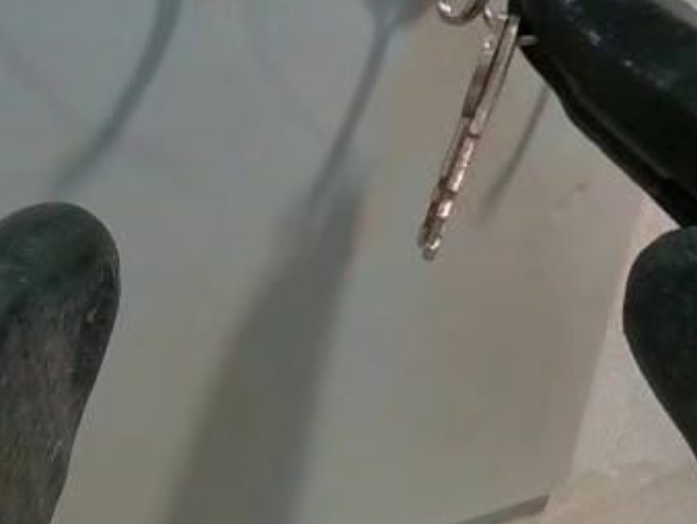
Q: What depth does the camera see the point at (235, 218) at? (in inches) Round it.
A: ~8 in.
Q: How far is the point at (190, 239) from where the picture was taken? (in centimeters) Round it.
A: ~19 cm.
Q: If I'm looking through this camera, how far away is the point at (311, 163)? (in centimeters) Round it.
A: ~21 cm.
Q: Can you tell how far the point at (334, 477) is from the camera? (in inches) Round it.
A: ~10 in.
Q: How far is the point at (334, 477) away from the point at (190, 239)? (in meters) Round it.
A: ~0.10 m.
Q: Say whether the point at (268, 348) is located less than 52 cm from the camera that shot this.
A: Yes.
